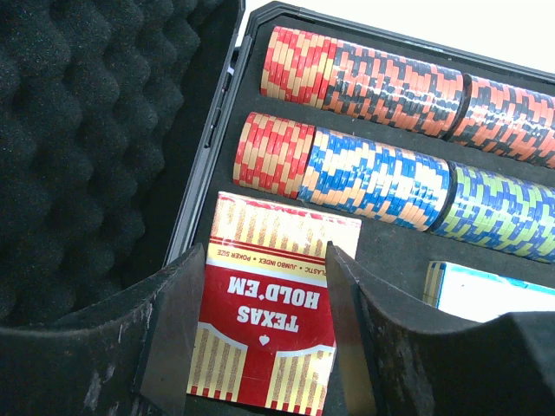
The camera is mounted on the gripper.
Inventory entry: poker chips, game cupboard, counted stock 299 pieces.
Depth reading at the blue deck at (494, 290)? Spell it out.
sixteen centimetres

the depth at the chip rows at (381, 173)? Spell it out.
sixteen centimetres

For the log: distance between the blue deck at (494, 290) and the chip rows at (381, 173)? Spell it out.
eight centimetres

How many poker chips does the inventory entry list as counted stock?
The entry lists 299 pieces.

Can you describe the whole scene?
A dark case lies open, with bumpy black foam on the left and two rows of striped poker chips in red, black, blue and green. Below the chips is a red and cream card box with a dark gripper's fingers around it. Part of a white and blue box shows at the right.

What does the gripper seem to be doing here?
Picking up or placing a card deck

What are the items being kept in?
An open black case

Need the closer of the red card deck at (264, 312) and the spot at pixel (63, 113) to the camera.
the spot at pixel (63, 113)

